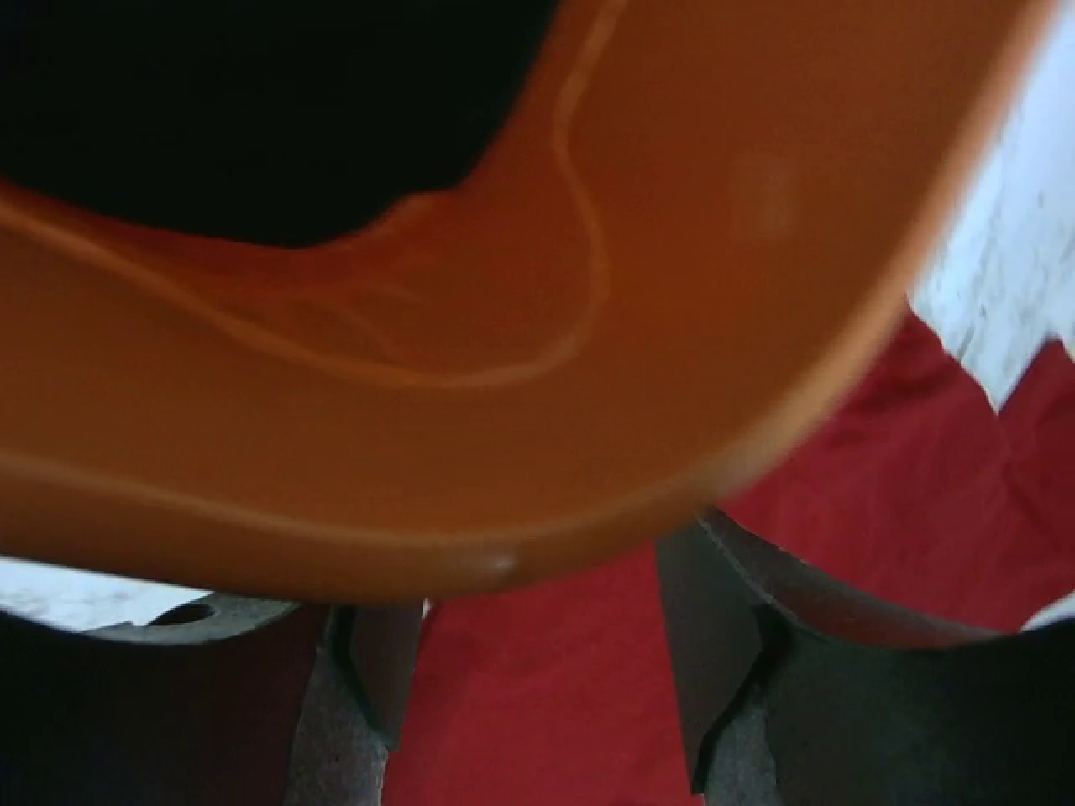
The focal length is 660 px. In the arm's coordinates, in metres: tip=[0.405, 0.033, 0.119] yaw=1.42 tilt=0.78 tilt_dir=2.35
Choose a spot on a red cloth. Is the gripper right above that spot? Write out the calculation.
Red cloth: pixel (934, 502)
Going straight down, the gripper lands at: (393, 388)
Offset right in the picture: about 0.392 m
Offset up in the picture: about -0.141 m
Picture right, in the arm's axes = (cos(yaw), sin(yaw)) = (cos(1.42), sin(1.42)) = (0.150, 0.989)
Picture up, in the arm's axes = (-sin(yaw), cos(yaw)) = (-0.989, 0.150)
Move = offset right * picture right + offset up * picture up = 0.392 * (0.150, 0.989) + (-0.141) * (-0.989, 0.150) = (0.198, 0.367) m
New position = tip + move = (0.405, 0.033) + (0.198, 0.367) = (0.603, 0.400) m
Length of the move = sqrt(0.198^2 + 0.367^2) = 0.417 m
Lined up (within 0.02 m)? 0.417 >= 0.02, so no
